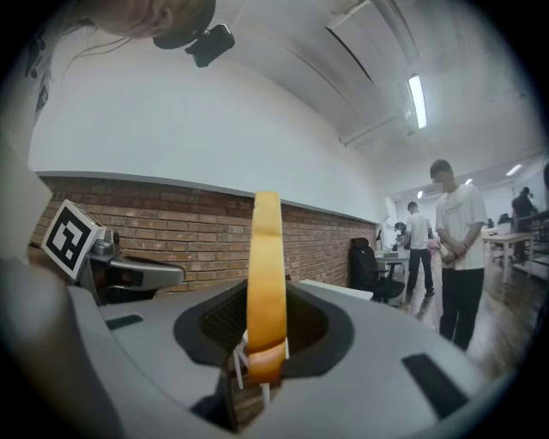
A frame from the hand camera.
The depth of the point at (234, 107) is eighty-three centimetres.
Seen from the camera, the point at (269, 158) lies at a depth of ninety-four centimetres.
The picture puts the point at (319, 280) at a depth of one hundred twenty-two centimetres.
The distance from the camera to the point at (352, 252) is one hundred sixty-two centimetres.
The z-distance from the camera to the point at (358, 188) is one hundred ninety-three centimetres.
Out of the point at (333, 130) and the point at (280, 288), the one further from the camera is the point at (333, 130).
